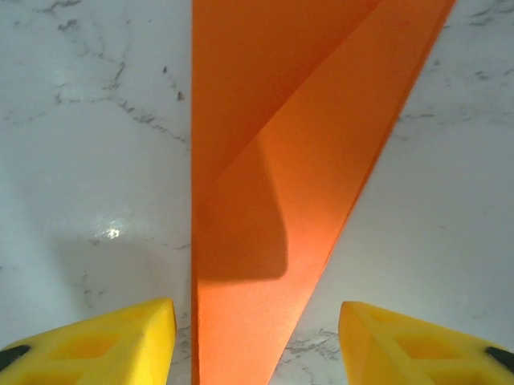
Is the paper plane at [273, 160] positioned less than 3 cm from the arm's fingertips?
Nope.
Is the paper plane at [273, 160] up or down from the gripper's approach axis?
Up.
